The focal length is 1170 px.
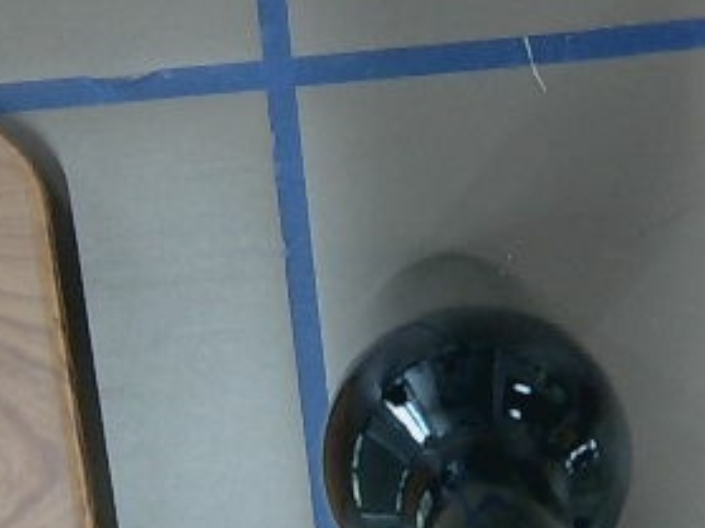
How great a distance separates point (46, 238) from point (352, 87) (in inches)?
4.63

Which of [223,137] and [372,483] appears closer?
[372,483]

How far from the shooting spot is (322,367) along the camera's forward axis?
0.421m

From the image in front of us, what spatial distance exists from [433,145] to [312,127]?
4.2 cm

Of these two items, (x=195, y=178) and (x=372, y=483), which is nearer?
(x=372, y=483)

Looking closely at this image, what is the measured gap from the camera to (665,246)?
0.408m

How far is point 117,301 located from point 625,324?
0.181 metres

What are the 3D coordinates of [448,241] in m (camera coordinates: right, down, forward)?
(0.034, -0.008, 0.413)

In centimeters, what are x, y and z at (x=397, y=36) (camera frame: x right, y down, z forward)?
(1.6, -7.7, 40.6)

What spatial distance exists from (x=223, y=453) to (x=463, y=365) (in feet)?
0.623

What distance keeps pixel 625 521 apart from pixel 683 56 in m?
0.168

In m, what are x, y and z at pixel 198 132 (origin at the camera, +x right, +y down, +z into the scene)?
(-0.053, -0.045, 0.414)

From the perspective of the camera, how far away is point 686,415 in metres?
0.415

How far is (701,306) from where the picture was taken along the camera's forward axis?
1.345ft

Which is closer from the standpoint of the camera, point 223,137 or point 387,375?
point 387,375

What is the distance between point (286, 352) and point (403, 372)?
6.42 inches

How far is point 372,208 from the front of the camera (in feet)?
1.356

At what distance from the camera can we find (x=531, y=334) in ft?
0.864

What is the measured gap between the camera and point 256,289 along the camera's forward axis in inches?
16.49

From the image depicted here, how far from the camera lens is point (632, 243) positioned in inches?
16.10

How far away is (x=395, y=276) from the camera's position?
415 mm
